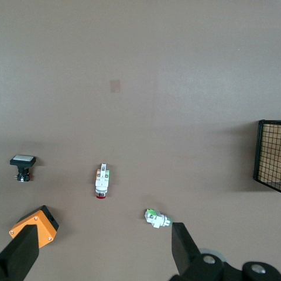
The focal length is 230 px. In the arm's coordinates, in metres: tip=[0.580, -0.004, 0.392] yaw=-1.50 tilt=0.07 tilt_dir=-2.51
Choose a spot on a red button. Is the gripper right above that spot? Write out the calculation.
Red button: pixel (101, 181)
Spot straight below the gripper: (110, 144)
Gap right in the image ~ -0.022 m
Gap up in the image ~ -0.084 m
Image right, in the arm's axes = (cos(yaw), sin(yaw)) = (cos(-1.50), sin(-1.50)) = (0.071, -0.997)
Image up, in the arm's axes = (-sin(yaw), cos(yaw)) = (0.997, 0.071)
Move = gap right * image right + gap up * image up = -0.022 * (0.071, -0.997) + (-0.084) * (0.997, 0.071) = (-0.085, 0.016) m
New position = tip + move = (0.580, -0.004) + (-0.085, 0.016) = (0.495, 0.012) m
Distance to move = sqrt((-0.085)**2 + 0.016**2) = 0.086 m
Lined up (within 0.02 m)? 0.086 >= 0.02, so no
